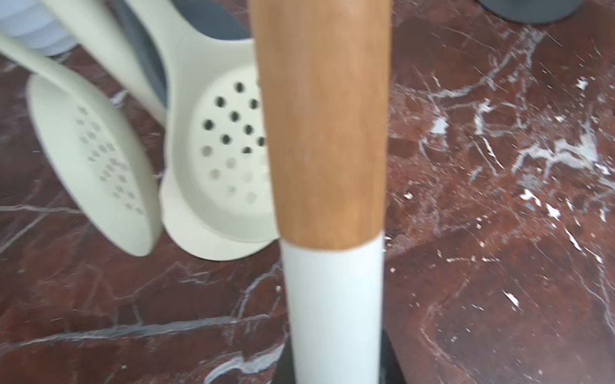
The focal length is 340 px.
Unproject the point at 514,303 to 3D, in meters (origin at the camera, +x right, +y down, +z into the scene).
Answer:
(0.167, 0.084, 0.263)

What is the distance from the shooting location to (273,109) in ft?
0.138

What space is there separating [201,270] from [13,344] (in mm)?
160

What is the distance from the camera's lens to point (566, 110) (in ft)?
1.004

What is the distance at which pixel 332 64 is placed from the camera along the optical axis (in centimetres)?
3.7

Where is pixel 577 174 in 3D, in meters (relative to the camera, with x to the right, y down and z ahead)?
(0.250, -0.015, 0.284)

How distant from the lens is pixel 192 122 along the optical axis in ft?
0.557

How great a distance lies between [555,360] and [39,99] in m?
0.376

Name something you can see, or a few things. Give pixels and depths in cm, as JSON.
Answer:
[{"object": "slotted spoons", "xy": [227, 151], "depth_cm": 18.5}]

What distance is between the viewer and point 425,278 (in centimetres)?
28.1

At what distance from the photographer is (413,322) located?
0.273 metres

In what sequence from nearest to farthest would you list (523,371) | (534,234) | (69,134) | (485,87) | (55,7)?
(55,7) → (69,134) → (523,371) → (534,234) → (485,87)

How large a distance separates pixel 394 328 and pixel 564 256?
0.154 m

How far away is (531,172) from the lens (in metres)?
0.292

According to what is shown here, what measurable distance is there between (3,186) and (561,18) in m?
0.623

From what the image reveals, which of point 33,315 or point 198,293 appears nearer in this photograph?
point 198,293

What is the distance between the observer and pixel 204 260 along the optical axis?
32.0cm

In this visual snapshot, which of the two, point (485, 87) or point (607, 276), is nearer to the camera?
point (607, 276)
